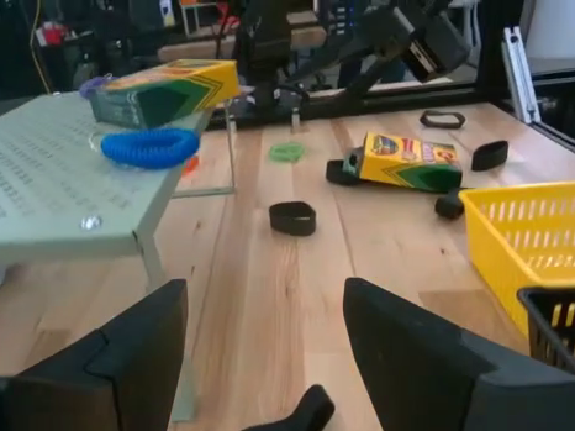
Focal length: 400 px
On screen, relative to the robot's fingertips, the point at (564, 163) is higher.
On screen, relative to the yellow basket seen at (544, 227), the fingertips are lower.
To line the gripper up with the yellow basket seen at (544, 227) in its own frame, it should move 22.9 cm to the right and 5.0 cm down.
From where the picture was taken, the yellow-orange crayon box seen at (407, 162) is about 41.4 cm away.
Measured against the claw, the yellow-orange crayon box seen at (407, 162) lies right.
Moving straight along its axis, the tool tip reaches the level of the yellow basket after 19.1 cm.
